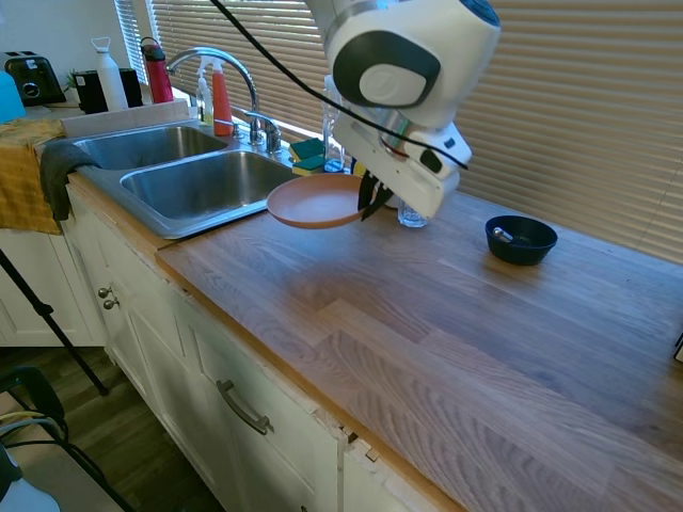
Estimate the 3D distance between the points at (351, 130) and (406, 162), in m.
0.093
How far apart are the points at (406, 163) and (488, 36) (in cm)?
18.0
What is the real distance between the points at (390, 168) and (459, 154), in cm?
9.7
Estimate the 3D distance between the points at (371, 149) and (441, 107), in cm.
12.9
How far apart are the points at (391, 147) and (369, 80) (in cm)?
13.5
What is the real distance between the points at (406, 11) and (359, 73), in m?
0.071
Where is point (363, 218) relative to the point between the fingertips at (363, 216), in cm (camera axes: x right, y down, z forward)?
-0.1, 0.5, -1.4
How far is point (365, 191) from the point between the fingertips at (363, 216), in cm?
5.6
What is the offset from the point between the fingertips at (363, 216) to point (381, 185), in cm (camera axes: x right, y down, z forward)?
2.2, -3.8, -7.3
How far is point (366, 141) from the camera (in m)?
0.579
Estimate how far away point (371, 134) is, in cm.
57.0
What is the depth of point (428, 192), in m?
0.552
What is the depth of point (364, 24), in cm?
39.2
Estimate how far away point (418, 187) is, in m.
0.558
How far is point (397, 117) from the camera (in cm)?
49.6
